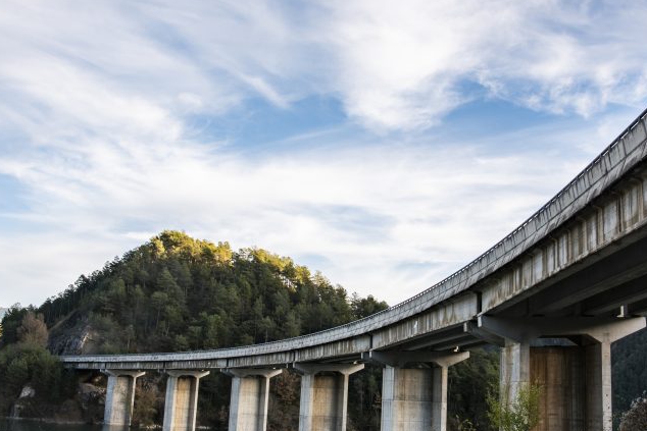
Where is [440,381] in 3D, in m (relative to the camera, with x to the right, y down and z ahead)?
(7.51, 10.66, 47.51)

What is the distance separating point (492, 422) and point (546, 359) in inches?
266

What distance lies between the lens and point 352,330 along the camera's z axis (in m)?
49.3

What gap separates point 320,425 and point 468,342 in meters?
22.9

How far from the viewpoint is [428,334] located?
36.9 m

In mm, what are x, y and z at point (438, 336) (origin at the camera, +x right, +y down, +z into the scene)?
(6040, 6376, 38912)

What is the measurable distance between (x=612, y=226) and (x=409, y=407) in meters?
31.9

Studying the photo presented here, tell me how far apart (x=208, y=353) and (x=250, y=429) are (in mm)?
9175

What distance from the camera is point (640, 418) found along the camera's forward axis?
23.5 meters

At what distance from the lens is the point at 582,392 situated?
30097 mm

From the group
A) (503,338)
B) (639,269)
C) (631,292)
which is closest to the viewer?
(639,269)

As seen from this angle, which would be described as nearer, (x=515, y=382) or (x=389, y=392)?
(x=515, y=382)

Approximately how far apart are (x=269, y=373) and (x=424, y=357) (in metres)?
33.9

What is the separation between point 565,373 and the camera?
3022 centimetres

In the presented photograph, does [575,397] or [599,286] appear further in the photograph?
[575,397]

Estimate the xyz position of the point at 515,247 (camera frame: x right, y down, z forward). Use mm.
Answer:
(6360, 1046, 24378)

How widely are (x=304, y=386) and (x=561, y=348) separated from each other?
114 ft

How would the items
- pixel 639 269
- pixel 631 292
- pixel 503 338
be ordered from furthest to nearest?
pixel 503 338 → pixel 631 292 → pixel 639 269

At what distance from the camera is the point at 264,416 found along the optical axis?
7913 centimetres

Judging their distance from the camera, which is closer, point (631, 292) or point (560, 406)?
point (631, 292)

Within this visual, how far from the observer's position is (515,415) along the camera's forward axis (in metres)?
23.7

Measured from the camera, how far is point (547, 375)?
30143 millimetres

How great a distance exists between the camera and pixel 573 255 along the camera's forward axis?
20.0 metres
